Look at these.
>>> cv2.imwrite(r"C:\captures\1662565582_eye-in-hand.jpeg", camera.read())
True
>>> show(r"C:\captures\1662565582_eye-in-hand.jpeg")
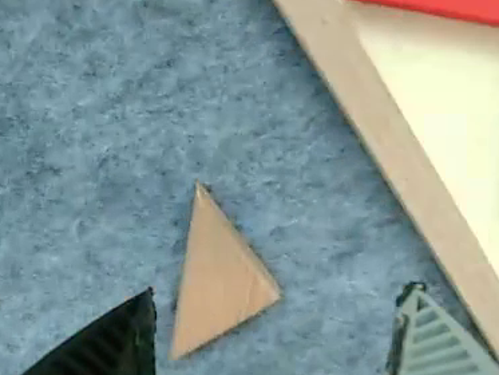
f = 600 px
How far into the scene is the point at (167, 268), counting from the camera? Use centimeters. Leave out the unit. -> 15.5
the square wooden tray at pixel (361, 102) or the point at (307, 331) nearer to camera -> square wooden tray at pixel (361, 102)
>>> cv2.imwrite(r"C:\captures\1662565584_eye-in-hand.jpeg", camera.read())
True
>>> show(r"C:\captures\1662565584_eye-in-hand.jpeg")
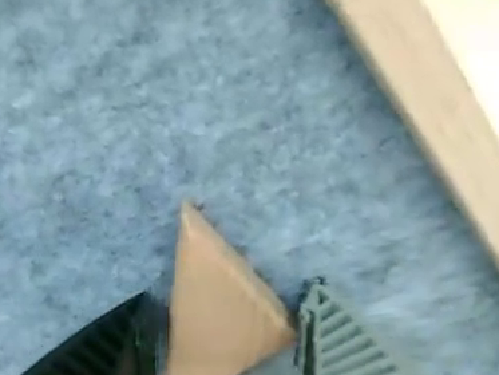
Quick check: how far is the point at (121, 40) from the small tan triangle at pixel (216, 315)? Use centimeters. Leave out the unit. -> 5.1
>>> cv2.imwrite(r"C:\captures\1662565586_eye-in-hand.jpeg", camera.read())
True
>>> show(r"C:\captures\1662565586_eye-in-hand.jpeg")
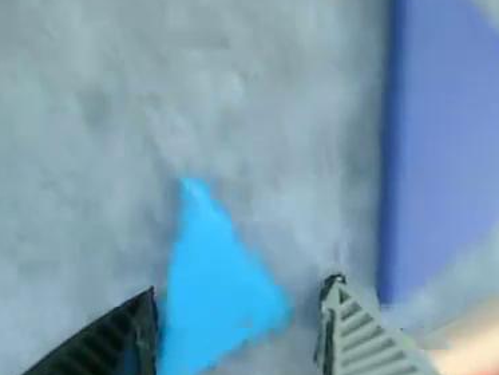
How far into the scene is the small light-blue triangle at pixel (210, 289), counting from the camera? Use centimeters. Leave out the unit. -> 12.4
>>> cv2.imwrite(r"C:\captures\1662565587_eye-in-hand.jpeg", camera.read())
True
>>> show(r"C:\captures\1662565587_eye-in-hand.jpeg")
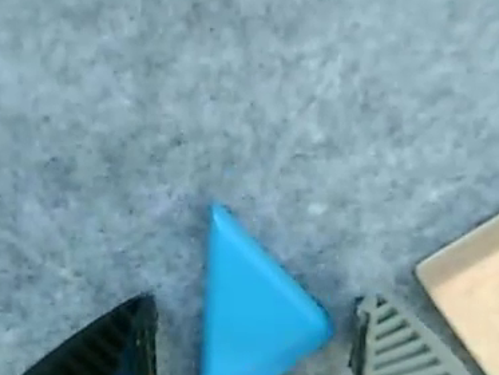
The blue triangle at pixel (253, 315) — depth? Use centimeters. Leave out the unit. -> 11.2
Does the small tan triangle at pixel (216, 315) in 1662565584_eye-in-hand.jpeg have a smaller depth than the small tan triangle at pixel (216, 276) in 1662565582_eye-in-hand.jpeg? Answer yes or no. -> Yes.
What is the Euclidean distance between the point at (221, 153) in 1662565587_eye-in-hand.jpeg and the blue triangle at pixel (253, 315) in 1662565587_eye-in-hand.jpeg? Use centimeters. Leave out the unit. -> 3.1
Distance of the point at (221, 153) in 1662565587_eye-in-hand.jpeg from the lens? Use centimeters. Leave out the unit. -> 10.7
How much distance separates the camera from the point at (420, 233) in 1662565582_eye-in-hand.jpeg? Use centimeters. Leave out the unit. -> 14.9
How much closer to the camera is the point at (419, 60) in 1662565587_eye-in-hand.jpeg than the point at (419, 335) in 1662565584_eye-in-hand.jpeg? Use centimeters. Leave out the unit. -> 2.4
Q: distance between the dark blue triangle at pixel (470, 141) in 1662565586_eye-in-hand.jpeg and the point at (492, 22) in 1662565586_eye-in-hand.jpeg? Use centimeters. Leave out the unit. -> 2.1
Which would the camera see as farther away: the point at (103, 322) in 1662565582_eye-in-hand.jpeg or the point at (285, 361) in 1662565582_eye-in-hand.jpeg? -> point at (285, 361) in 1662565582_eye-in-hand.jpeg
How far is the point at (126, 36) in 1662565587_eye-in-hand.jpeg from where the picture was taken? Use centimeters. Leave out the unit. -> 9.8
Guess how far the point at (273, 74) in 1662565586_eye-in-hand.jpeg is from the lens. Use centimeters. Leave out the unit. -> 11.5
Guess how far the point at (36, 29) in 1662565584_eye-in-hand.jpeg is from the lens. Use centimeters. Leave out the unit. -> 9.2
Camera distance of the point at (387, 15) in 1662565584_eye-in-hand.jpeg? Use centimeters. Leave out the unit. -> 9.0
